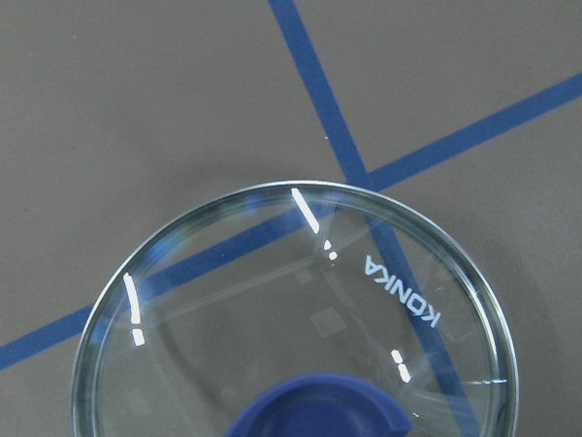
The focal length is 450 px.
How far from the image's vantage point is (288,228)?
0.209 m

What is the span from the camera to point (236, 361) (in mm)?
212

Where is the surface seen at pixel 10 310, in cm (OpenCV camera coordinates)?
(-13.2, 4.3, 21.0)

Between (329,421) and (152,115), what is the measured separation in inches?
5.91

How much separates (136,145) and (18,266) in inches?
3.13

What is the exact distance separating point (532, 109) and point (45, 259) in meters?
0.238

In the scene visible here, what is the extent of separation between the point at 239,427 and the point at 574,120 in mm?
201

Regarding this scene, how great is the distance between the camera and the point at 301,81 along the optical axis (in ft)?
0.673

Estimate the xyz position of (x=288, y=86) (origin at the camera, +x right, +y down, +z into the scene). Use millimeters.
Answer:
(-1, -60, 205)

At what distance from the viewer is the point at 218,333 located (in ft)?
0.692

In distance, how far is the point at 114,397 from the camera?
20.7cm

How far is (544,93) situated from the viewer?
21.1cm

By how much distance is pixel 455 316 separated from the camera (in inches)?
8.34

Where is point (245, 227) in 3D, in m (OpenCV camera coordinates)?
(-0.021, 0.004, 0.209)

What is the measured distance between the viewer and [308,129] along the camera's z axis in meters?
0.207

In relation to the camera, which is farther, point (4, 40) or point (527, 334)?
point (527, 334)

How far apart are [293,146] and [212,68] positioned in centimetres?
5.0

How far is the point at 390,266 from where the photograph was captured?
211mm

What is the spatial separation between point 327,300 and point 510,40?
14.7 centimetres
